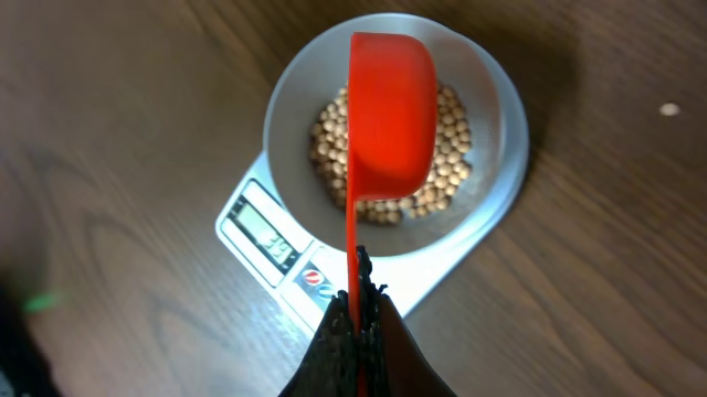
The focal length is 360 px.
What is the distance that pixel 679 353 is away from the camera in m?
0.206

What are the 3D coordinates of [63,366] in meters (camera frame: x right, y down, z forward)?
(-0.296, 0.176, 0.367)

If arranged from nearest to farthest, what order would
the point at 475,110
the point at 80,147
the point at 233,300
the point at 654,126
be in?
the point at 475,110 < the point at 654,126 < the point at 233,300 < the point at 80,147

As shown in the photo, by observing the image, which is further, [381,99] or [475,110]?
[475,110]

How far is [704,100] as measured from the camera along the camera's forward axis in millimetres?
201

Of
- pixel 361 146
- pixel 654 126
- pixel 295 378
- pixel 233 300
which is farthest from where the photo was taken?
pixel 233 300

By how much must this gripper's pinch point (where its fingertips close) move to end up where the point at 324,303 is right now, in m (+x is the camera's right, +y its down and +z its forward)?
(-0.018, 0.042, 0.161)

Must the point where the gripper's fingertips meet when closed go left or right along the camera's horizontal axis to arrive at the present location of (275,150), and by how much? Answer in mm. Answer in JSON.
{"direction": "left", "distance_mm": 40}

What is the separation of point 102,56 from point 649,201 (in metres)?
0.459

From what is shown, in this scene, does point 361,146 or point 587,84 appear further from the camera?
point 587,84

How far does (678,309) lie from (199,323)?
342 mm

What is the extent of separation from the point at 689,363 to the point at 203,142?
0.366 meters

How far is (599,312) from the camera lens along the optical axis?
0.218 m

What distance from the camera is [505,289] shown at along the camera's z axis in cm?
23.4

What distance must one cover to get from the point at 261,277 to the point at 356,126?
0.195m

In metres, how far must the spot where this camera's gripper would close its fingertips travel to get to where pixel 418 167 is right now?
0.057

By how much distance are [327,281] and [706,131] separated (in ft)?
0.797

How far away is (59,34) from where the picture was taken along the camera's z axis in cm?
36.2

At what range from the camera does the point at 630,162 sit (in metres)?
0.212

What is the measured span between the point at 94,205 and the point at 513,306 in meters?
0.382

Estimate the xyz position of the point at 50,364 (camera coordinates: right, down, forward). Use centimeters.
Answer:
(-31.5, 17.7, 37.3)

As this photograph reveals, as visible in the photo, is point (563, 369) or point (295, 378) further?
point (563, 369)

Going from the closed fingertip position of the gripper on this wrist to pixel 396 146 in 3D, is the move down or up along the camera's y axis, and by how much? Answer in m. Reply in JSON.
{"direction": "up", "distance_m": 0.051}

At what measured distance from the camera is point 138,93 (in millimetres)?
330

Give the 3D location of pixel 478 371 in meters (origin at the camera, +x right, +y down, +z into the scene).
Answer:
(0.087, 0.118, 0.240)

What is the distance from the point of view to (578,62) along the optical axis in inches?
8.64

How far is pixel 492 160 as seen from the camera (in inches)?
6.54
